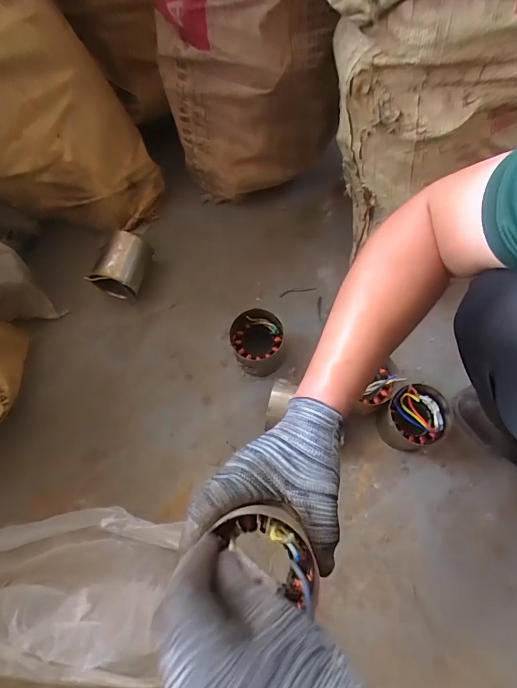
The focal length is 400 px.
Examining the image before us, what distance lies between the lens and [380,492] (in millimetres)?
664

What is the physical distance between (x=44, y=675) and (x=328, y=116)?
1.004m

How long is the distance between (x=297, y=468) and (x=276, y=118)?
612mm

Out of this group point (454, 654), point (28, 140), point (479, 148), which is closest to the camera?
point (479, 148)

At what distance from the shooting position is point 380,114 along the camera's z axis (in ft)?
1.704

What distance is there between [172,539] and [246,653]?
1.555 feet

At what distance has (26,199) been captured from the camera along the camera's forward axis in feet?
2.545

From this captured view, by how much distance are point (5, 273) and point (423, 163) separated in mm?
701

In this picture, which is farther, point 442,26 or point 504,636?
point 504,636

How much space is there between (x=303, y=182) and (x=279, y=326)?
34.8cm

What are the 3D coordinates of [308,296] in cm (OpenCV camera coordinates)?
(10.0, -9.6, 80.3)

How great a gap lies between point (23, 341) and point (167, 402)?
303 mm

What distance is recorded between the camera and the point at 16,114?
0.689m

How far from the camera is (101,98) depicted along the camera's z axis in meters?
0.732

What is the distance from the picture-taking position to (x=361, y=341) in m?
0.391

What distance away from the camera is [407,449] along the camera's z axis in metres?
0.675

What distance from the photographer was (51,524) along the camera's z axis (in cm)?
65.6

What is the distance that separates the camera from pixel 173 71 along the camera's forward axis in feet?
2.344

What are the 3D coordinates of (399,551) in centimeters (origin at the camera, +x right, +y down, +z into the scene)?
(22.3, 32.9, 63.5)

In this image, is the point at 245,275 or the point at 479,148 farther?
the point at 245,275

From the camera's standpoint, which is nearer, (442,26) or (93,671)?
(442,26)

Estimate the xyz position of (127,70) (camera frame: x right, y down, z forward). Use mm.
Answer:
(-261, -546, 801)

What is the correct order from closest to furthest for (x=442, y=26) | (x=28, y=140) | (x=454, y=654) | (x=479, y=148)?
(x=442, y=26) → (x=479, y=148) → (x=454, y=654) → (x=28, y=140)
